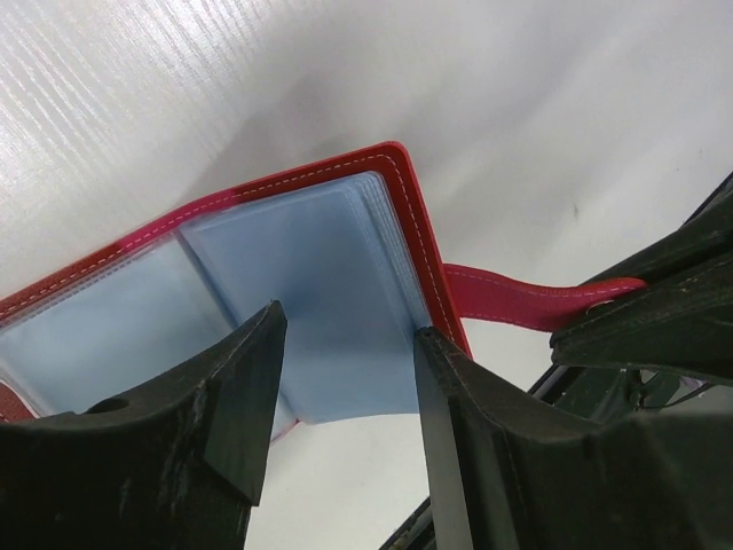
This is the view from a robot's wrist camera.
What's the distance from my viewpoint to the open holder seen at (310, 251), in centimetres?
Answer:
13.5cm
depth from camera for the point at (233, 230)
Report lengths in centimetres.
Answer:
13.8cm
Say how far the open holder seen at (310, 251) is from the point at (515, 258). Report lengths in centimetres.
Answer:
14.6cm
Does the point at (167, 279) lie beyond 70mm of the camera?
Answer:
yes
